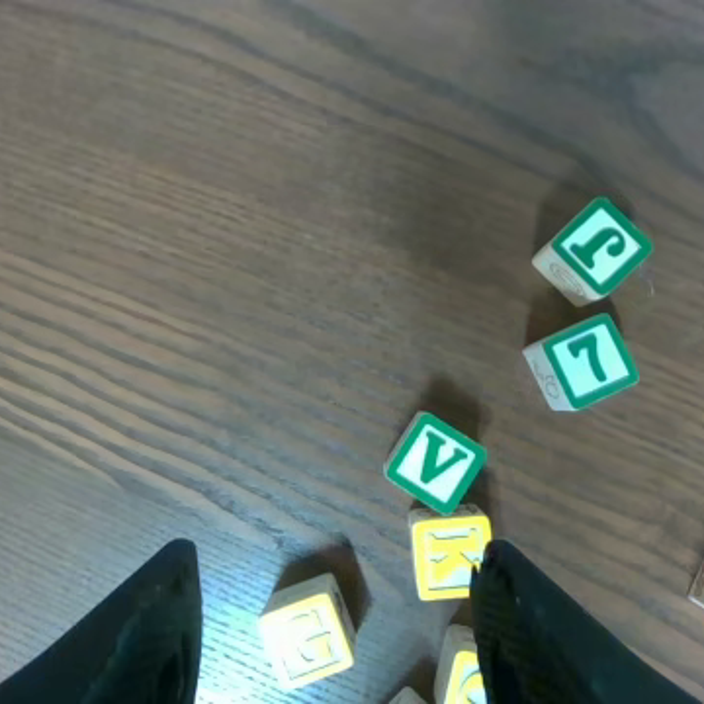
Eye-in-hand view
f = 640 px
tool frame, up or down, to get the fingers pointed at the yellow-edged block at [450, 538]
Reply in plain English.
For pointing at the yellow-edged block at [450, 538], the required vertical shift in the gripper's own frame is down.
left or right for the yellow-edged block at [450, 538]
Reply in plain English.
For alignment with the yellow-edged block at [450, 538], the direction of travel is right.
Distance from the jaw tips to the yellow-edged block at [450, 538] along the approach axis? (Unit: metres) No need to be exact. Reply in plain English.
Along the tool axis, the yellow-edged block at [450, 538] sits beyond the tool tip by 0.12 metres.
